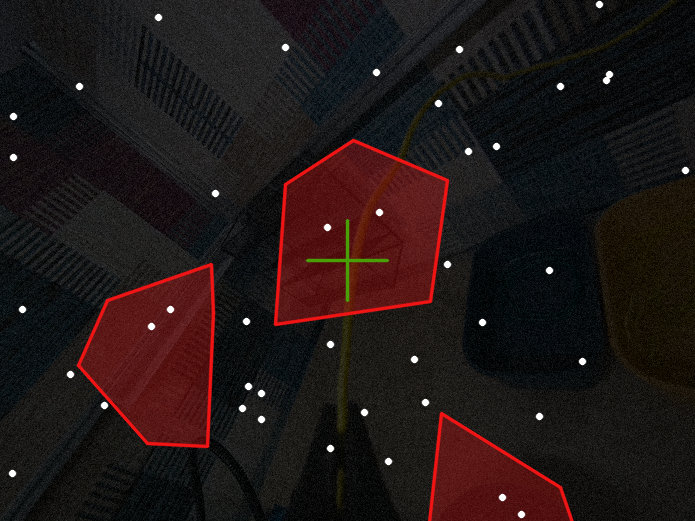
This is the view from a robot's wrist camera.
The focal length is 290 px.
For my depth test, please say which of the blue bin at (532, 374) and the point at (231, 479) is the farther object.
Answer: point at (231, 479)
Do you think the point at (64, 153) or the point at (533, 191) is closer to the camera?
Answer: point at (533, 191)
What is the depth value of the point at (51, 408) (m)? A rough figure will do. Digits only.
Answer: 0.55
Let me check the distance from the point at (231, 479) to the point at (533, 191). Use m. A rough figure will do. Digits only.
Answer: 0.89
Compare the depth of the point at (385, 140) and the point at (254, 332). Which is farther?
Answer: point at (254, 332)
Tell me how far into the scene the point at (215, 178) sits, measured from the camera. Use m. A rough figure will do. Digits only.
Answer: 0.78
